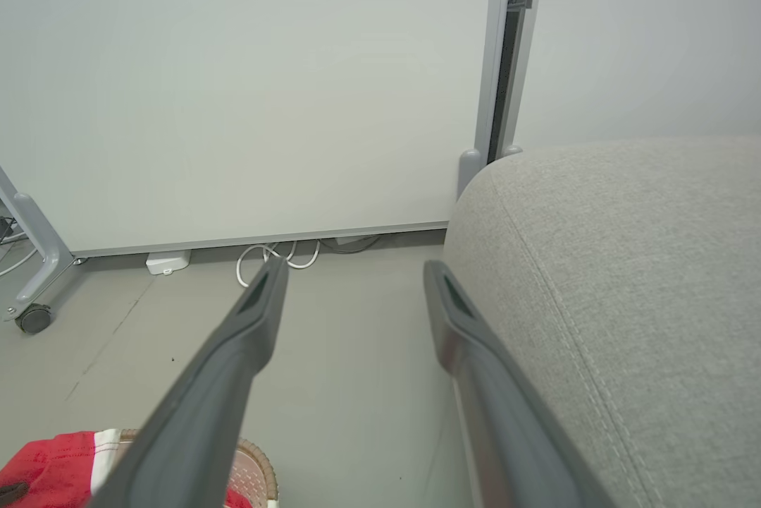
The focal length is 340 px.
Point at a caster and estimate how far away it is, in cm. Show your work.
Pixel: (32, 319)
Opposite edges: (22, 331), (48, 306)
Apparent size = √((48 − 22)² + (331 − 306)²) = 36 px
Physical size ≈ 7.1 cm
Depth = focal length × physical size ÷ apparent size = 340 × 7.1 ÷ 36 = 67.1 cm
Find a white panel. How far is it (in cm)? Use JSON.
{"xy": [226, 105], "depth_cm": 61.5}
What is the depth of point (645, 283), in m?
0.203
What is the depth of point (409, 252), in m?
0.820
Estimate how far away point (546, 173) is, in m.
0.336
